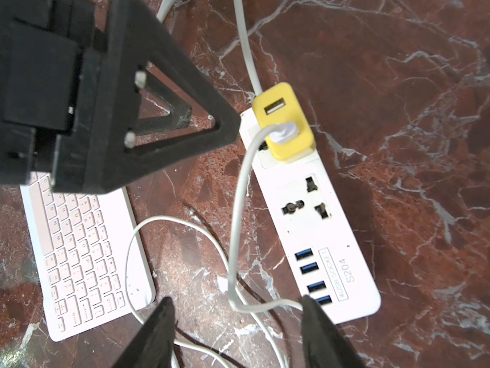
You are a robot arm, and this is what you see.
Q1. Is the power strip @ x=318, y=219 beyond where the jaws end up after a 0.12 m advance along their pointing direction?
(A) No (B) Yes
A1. A

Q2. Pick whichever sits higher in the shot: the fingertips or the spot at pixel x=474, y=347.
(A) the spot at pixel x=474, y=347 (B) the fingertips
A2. B

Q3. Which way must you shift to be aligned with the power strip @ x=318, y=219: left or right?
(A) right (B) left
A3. A

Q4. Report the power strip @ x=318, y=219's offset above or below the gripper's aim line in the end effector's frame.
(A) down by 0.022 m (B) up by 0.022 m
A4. A

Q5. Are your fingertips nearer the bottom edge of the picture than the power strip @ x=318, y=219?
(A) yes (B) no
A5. A

